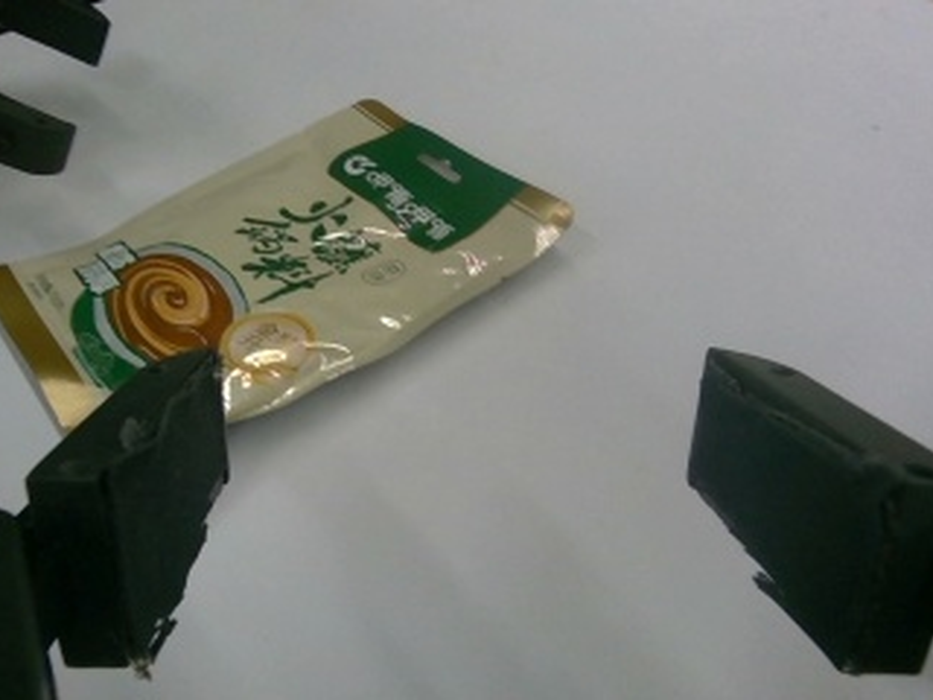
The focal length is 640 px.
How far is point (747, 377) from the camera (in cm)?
8.3
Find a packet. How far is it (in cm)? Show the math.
Position in the image: (298, 261)
Opposite edges: (39, 379), (502, 172)
Span in the image = sqrt((502 - 39)^2 + (379 - 172)^2) = 507 px
Actual span ≈ 18.3 cm
Depth = focal length * actual span / span in the image = 640 * 18.3 / 507 = 23.1 cm
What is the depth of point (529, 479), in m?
0.191
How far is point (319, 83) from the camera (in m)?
0.314
